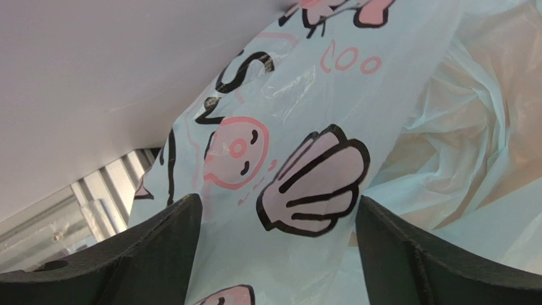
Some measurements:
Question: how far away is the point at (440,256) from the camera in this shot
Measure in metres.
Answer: 0.067m

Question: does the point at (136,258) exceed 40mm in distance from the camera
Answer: Yes

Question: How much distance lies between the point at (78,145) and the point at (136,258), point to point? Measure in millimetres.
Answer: 219mm

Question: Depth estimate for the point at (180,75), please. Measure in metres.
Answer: 0.221m

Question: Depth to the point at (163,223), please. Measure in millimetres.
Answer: 101mm

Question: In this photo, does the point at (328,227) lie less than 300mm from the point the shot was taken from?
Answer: Yes

